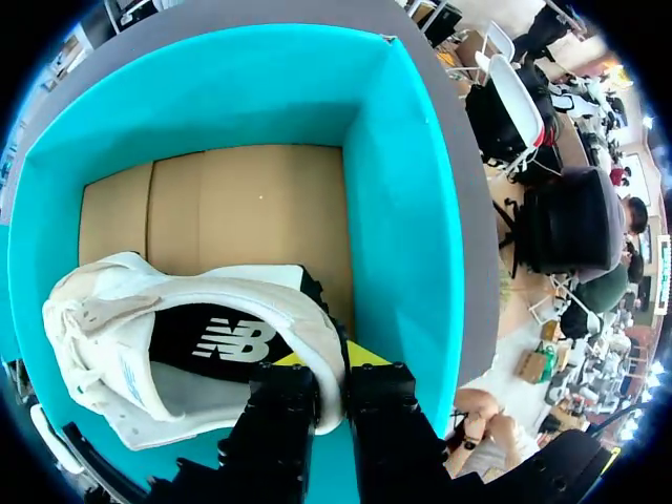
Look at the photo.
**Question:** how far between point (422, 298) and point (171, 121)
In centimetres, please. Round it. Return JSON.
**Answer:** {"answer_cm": 23}

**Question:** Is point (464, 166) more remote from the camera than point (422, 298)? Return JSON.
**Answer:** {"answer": true}

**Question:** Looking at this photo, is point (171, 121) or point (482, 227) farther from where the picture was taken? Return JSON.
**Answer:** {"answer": "point (482, 227)"}

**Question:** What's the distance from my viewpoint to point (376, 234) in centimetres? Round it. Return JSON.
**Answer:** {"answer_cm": 15}

